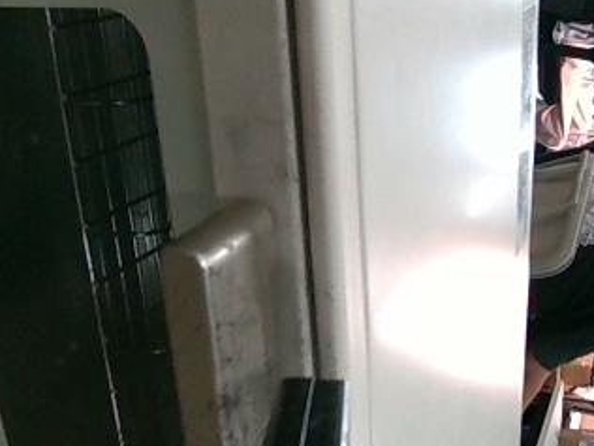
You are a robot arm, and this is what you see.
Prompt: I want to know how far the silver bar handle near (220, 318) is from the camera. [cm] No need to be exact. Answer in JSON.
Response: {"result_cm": 15}

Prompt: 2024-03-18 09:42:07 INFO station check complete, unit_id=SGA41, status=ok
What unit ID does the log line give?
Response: The unit ID is SGA41.

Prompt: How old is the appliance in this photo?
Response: Can't tell from a photo.

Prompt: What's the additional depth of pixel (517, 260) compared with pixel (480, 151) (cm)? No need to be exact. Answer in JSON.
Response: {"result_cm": 8}

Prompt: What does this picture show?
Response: It shows a close, sideways view of an oven-like appliance with a dark window, a metallic handle and a shiny pale panel, with clutter behind it.

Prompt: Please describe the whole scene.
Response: This is a sideways close-up of what looks like a small oven, with a dark window on the left showing a wire rack and a worn metallic handle beside it. A pale, shiny panel with bright reflections fills much of the right half. Along the right edge is a strip of cluttered background, including a light-coloured container and a pinkish item.

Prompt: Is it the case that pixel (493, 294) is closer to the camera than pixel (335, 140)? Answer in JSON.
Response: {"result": false}

